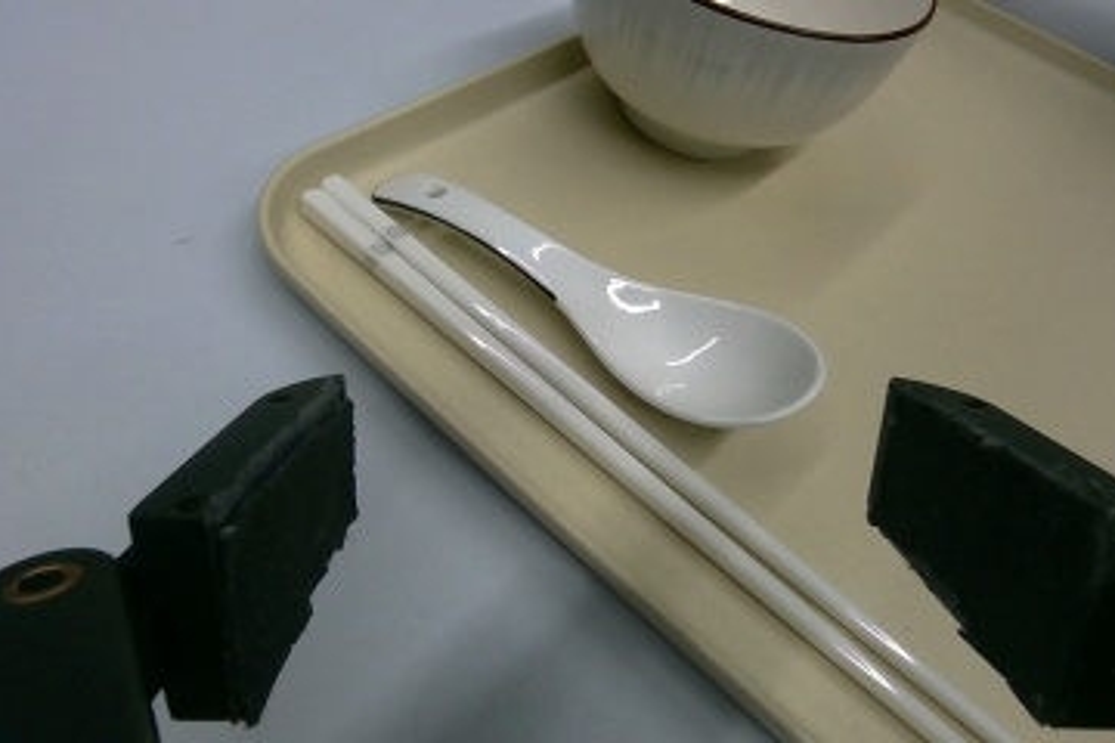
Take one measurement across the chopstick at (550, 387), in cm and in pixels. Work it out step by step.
Actual span ≈ 20.1 cm
Opposite edges: (312, 189), (916, 693)
Apparent span = √((916 - 312)² + (693 - 189)²) = 787 px
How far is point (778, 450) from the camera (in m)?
0.18
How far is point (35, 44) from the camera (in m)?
0.23
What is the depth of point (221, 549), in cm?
6.2
